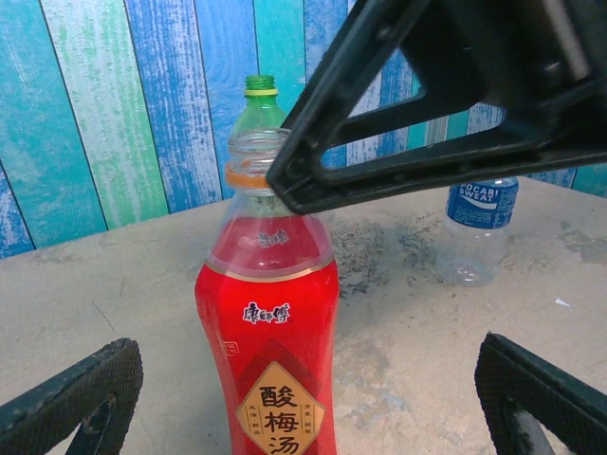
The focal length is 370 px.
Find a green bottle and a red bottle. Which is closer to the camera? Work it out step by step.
Green bottle: pixel (262, 113), depth ≈ 32.6 cm
Red bottle: pixel (266, 284), depth ≈ 13.2 cm
Compare the depths: 13.2 < 32.6
Answer: red bottle
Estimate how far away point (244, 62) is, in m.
0.60
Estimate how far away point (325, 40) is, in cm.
66.9
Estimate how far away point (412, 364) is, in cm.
31.2
